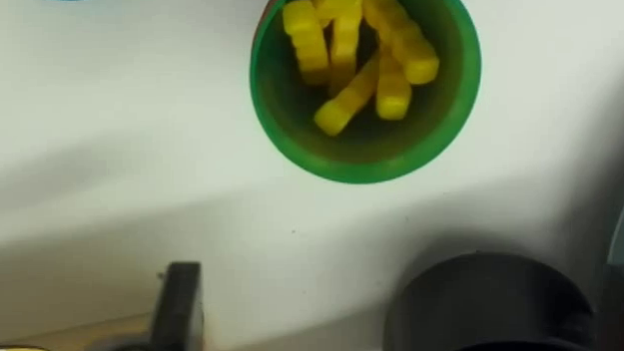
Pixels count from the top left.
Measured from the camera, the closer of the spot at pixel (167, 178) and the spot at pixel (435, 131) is the spot at pixel (435, 131).
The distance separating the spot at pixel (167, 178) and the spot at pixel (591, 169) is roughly 22 cm.
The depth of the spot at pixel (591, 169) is 39 cm.
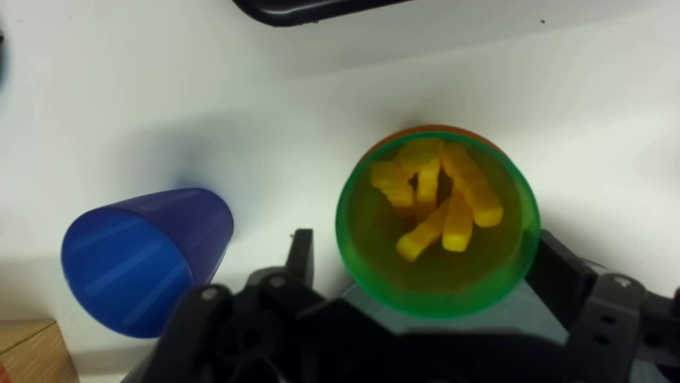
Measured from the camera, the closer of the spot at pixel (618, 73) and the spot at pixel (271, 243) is the spot at pixel (618, 73).
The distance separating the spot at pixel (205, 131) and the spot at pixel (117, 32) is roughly 8 cm.
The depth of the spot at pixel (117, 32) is 25 cm.
